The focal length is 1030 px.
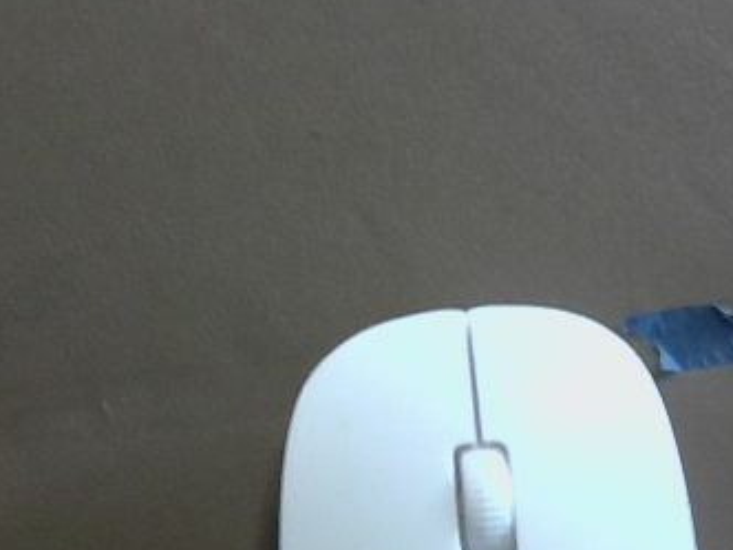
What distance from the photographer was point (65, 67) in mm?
168

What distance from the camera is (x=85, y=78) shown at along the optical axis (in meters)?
0.167

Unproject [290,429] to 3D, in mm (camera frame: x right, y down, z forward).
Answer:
(-12, 24, 161)

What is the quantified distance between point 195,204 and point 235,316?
0.019 m

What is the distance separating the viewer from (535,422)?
14.5cm

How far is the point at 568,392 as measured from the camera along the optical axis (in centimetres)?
14.7

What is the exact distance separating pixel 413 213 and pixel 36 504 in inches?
2.88

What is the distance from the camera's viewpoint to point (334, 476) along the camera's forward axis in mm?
145

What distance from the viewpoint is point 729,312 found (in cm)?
15.7

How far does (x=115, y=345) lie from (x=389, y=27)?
6.6cm

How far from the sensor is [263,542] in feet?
0.525

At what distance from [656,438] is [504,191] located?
0.045 m

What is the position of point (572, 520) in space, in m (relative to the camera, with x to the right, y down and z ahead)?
(0.029, 0.035, 0.142)

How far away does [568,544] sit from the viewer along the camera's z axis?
0.141 meters

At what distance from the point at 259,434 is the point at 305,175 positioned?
0.134 ft

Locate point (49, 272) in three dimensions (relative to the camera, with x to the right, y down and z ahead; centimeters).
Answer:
(-4.9, 0.0, 16.5)

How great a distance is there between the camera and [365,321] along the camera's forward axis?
0.530 ft
